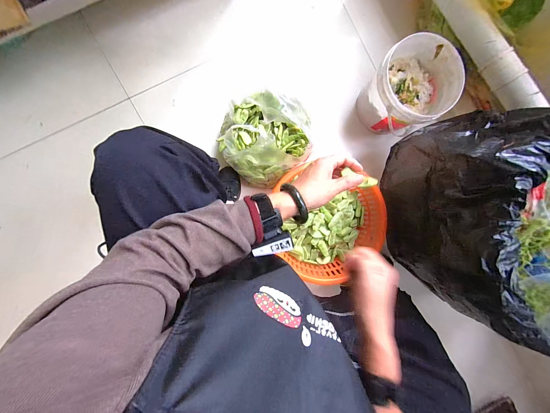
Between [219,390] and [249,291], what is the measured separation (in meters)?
0.106

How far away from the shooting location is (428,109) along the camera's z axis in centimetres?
75.4

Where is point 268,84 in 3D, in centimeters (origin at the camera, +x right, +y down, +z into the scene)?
(-2.3, -44.3, 84.8)

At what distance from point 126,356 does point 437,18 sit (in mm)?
1189

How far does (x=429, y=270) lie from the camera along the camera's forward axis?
0.589m

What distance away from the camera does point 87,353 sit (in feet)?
0.480

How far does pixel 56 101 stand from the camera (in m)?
0.736

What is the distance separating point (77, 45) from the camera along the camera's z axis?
71.9 cm

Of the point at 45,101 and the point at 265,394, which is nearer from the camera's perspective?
the point at 265,394

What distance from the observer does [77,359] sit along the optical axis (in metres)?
0.140

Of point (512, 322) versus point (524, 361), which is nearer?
point (512, 322)

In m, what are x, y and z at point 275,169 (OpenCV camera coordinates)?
(0.002, -0.112, 0.700)

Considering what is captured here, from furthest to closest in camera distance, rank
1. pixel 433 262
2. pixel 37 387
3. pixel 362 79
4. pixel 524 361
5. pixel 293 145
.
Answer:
1. pixel 524 361
2. pixel 362 79
3. pixel 293 145
4. pixel 433 262
5. pixel 37 387

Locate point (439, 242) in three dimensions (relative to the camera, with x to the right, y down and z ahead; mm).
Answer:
(382, 84, 542)

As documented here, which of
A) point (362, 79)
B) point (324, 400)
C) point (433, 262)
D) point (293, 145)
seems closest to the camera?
point (324, 400)

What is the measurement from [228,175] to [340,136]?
458mm

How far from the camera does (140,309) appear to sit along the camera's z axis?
0.199m

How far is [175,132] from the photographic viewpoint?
803 millimetres

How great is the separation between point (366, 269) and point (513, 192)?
30.8 centimetres

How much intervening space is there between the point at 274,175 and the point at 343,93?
0.439 meters

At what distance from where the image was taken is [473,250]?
1.453 ft

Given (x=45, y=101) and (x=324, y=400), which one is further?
(x=45, y=101)

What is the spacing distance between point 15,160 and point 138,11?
607mm
